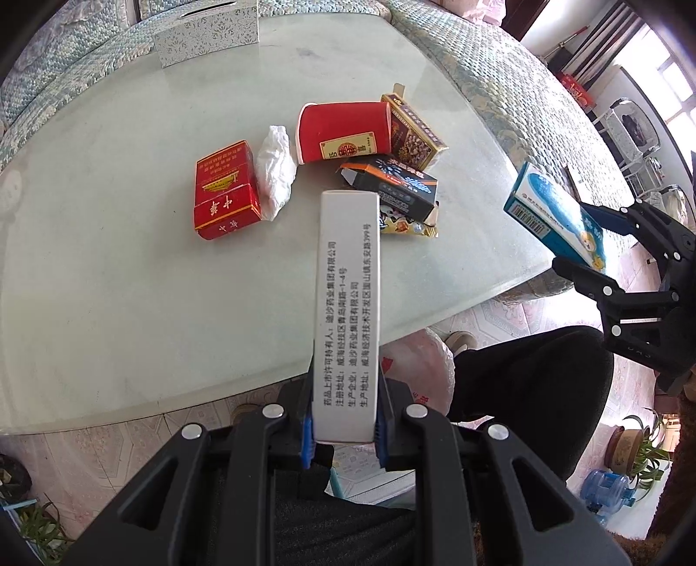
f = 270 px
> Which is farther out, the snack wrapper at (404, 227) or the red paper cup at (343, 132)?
The snack wrapper.
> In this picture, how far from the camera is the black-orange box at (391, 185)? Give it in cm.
21.7 cm.
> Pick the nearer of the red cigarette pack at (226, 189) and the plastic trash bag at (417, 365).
The red cigarette pack.
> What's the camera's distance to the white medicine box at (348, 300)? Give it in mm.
80 mm.
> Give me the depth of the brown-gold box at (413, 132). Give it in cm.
21.9 cm.
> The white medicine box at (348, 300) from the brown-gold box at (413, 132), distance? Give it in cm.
21.9 cm.
